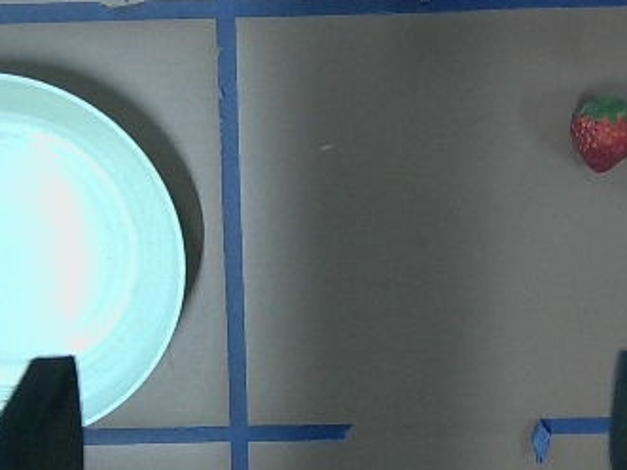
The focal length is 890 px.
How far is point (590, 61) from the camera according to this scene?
1.480 ft

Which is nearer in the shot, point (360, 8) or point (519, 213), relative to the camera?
point (360, 8)

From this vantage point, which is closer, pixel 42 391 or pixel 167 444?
pixel 42 391

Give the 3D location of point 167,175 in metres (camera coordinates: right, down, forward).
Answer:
(-0.076, -0.031, 0.461)

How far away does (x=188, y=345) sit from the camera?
1.608ft

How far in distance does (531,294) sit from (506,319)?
0.019m

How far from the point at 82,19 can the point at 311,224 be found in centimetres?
15.8

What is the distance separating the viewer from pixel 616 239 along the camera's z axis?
0.480 meters

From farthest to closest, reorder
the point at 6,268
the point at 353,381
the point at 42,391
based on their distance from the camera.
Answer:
the point at 353,381 > the point at 6,268 > the point at 42,391

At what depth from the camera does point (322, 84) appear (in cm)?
45.0

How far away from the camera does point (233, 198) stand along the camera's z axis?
0.466 m

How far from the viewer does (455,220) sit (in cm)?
47.3

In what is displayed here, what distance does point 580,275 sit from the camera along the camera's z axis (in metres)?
0.485

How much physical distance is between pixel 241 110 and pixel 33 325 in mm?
162

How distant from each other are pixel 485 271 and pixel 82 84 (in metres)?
0.234

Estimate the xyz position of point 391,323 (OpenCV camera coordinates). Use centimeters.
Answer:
(4.2, 4.7, 48.9)

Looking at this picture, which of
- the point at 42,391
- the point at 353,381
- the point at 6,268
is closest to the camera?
the point at 42,391

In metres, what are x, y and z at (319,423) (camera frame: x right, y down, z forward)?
(0.003, 0.105, 0.507)

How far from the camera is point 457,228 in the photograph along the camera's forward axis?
0.475 meters

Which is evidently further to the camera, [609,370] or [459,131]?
[609,370]

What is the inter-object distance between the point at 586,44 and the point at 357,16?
117 millimetres

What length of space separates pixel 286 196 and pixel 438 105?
9.2 cm

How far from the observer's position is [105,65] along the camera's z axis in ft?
1.455
